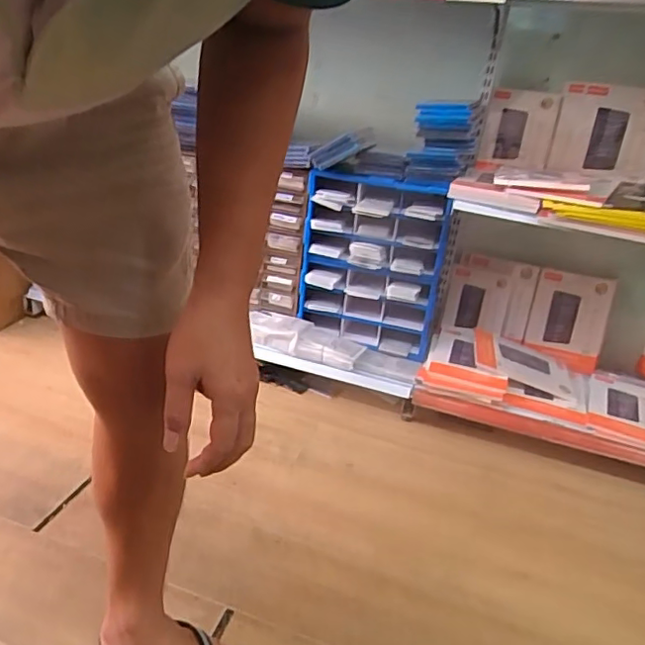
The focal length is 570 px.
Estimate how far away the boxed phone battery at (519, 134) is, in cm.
145.2
